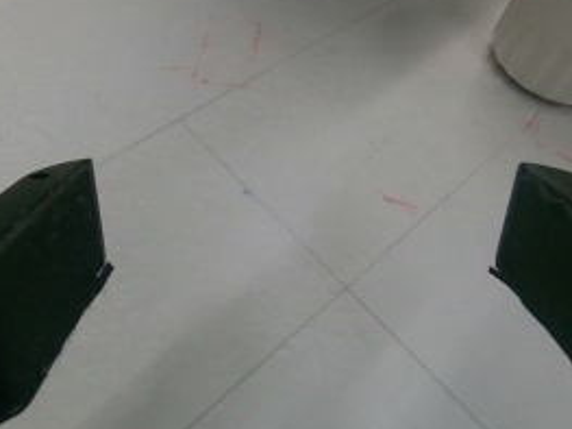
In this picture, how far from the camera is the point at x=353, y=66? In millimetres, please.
Looks like 213 mm.
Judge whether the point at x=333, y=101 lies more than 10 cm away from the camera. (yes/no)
Yes.
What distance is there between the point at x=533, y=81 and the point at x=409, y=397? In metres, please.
0.148 m or so.
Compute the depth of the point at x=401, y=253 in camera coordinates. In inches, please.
Maybe 6.6 in.
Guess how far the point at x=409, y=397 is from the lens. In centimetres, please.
Roughly 14.0 cm from the viewpoint.
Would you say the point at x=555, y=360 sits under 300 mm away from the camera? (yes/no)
Yes.
